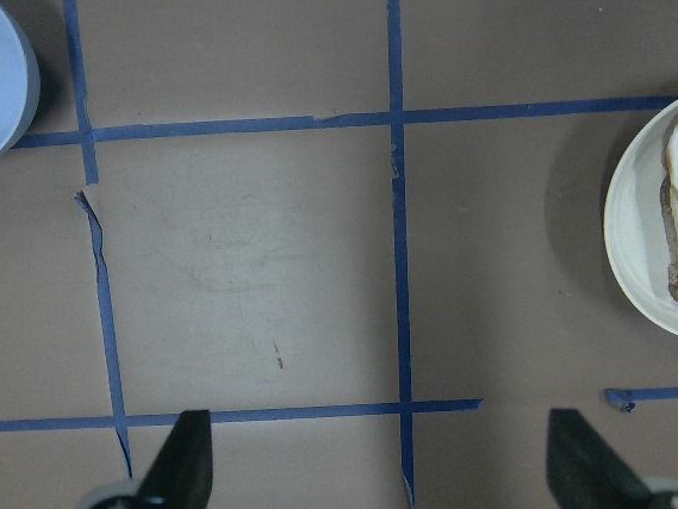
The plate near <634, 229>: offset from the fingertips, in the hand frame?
Right by 22.1 cm, then up by 2.3 cm, then forward by 27.6 cm.

